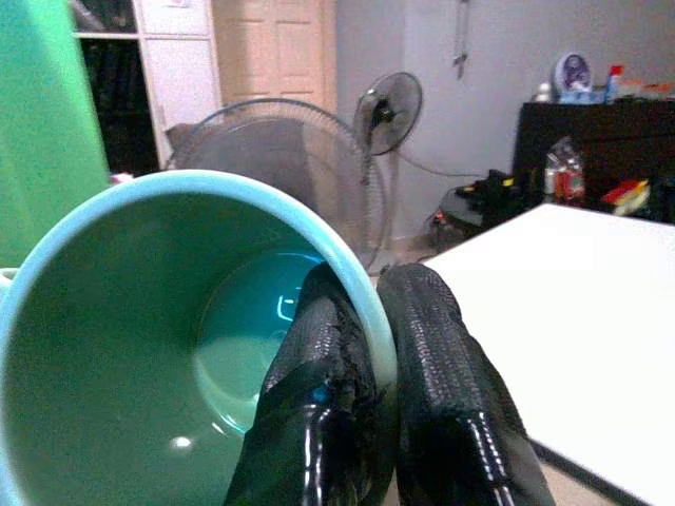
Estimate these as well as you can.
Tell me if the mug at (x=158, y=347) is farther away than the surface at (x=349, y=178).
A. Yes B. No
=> B.
